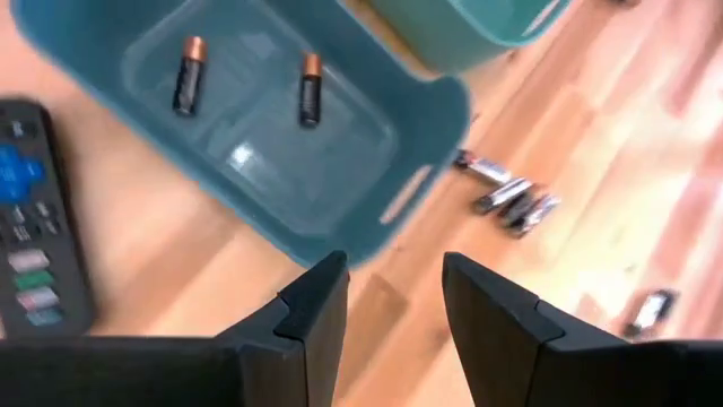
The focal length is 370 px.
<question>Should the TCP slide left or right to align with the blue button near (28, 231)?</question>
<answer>Relative to the end effector, the blue button near (28, 231) falls on the left.</answer>
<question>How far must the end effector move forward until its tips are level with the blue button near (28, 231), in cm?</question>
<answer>The along-axis distance from the fingertips to the blue button near (28, 231) works out to 7.9 cm.</answer>
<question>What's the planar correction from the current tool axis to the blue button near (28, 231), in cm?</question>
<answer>Aligning the claw with the blue button near (28, 231) in the tool frame takes 18.8 cm left and 2.1 cm down.</answer>
